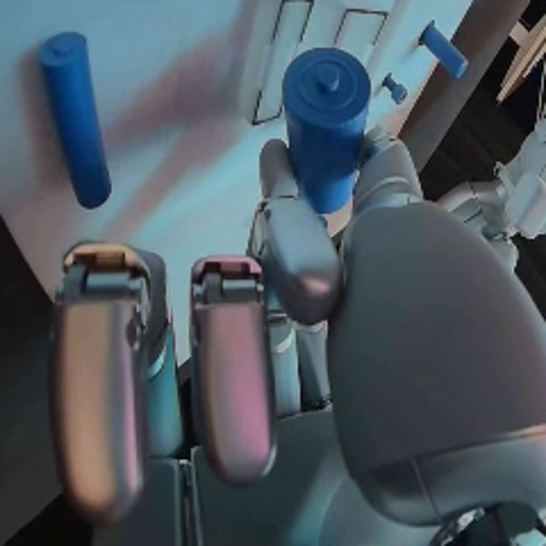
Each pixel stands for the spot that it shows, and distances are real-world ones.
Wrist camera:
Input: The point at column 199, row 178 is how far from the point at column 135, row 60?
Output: Approximately 0.073 metres.
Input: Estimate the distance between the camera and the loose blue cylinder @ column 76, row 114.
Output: Approximately 0.081 metres.
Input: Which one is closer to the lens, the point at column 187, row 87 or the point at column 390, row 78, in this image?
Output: The point at column 187, row 87 is the nearer one.
